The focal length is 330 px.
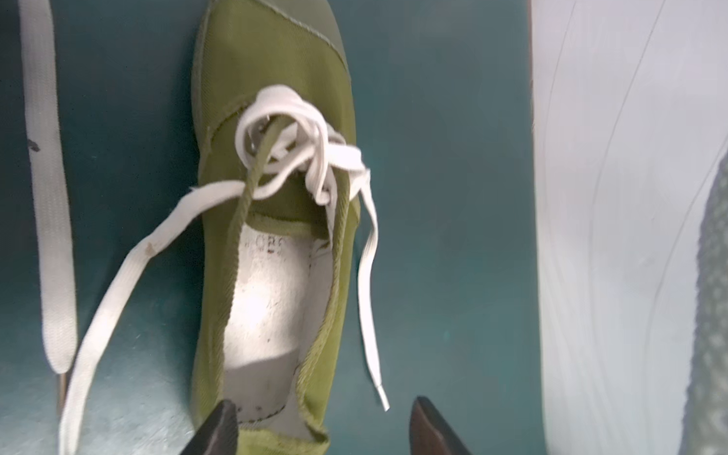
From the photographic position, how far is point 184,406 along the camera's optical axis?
16.3 cm

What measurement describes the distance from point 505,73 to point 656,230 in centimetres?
25.4

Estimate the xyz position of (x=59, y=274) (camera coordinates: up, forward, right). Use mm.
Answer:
(-20, 131, -138)

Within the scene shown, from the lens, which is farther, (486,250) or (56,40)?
(486,250)

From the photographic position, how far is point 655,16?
455 mm

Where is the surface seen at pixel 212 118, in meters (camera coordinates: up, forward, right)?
(0.048, 0.148, -0.072)

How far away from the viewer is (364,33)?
0.890ft

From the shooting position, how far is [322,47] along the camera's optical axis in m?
0.183

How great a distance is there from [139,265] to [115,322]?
0.028 m

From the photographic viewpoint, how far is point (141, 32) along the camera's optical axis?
16.1 cm

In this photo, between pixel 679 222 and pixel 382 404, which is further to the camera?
pixel 679 222

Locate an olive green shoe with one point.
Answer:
(273, 80)

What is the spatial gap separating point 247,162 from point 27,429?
0.143m

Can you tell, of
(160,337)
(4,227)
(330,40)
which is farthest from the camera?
(330,40)

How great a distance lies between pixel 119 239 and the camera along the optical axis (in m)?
0.149

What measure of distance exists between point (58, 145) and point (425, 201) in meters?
0.268

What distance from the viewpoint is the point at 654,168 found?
44.8 centimetres

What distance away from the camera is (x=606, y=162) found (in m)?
0.480
